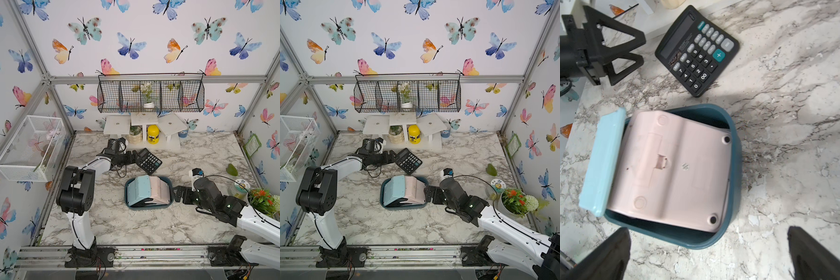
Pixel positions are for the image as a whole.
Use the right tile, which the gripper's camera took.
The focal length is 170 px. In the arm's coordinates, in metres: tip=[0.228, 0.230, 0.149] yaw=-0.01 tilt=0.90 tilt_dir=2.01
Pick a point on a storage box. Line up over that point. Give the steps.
Storage box: at (735, 141)
Going straight down, the gripper lands at: (759, 219)
Gap right in the picture ≈ -0.006 m
Gap up in the picture ≈ 0.080 m
Picture right, in the arm's axes = (cos(yaw), sin(yaw)) = (cos(-0.01), sin(-0.01)) = (1.000, -0.010)
Picture up, in the arm's axes = (-sin(yaw), cos(yaw)) = (0.010, 1.000)
Move = gap right × picture right + gap up × picture up = -0.006 × (1.000, -0.010) + 0.080 × (0.010, 1.000) = (-0.005, 0.080) m
Goal = tip + move = (0.228, 0.230) + (-0.005, 0.080) = (0.223, 0.310) m
Distance to move = √((-0.005)² + 0.080²) = 0.080 m
Lined up to begin with (within 0.02 m)? 0.080 ≥ 0.02, so no
